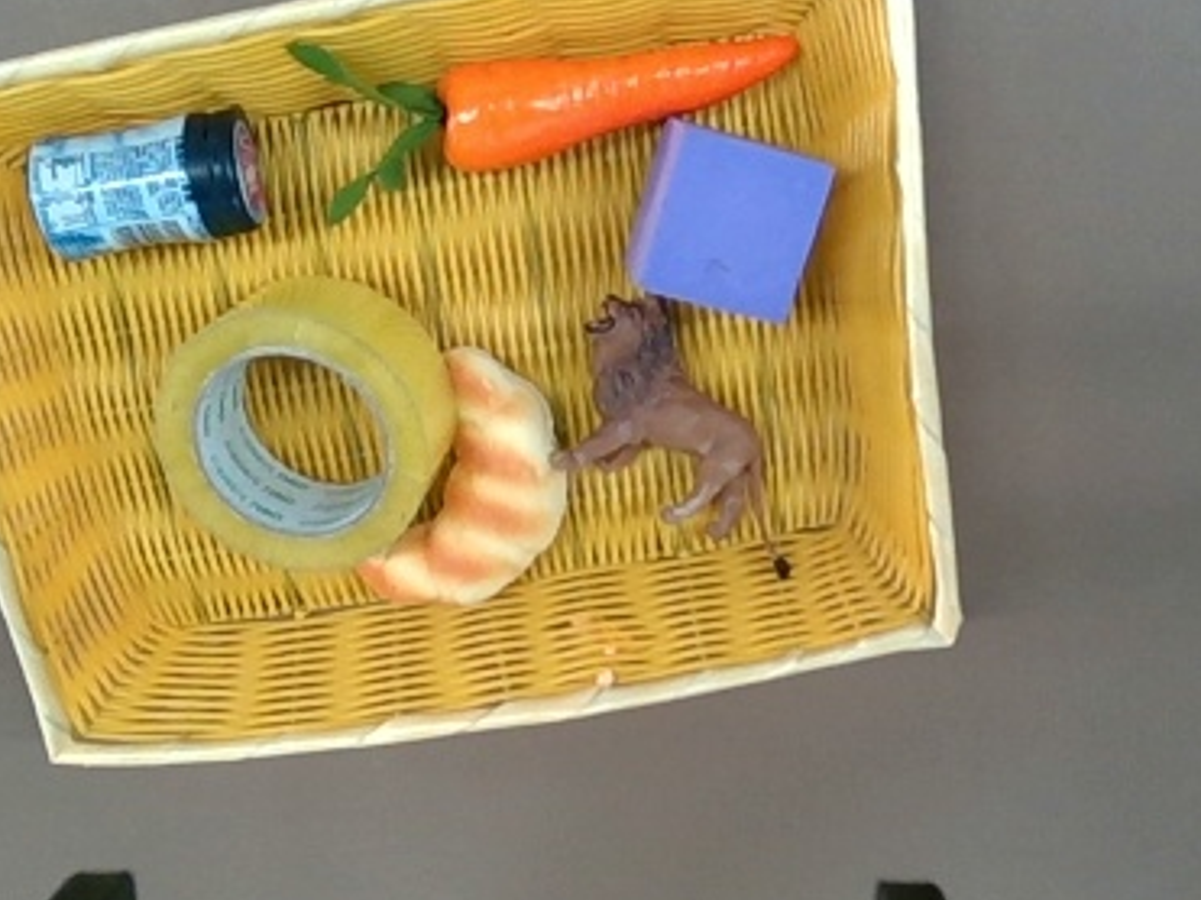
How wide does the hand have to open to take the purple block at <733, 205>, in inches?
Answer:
2.6 in
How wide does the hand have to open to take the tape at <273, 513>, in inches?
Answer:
4.2 in
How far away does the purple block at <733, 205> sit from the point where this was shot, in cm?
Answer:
46.1 cm
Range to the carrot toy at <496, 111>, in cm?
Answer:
47.4 cm
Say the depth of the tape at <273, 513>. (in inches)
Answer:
20.3 in
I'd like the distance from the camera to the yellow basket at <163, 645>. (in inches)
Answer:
22.4 in
